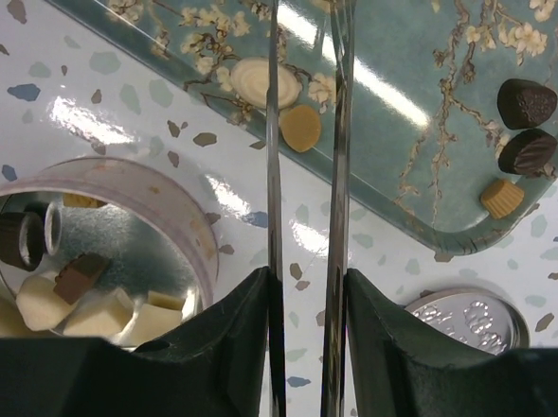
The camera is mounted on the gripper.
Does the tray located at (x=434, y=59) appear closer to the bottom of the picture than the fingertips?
no

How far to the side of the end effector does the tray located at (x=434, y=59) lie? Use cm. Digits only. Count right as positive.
+7.5

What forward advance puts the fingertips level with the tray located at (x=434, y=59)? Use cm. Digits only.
14.0

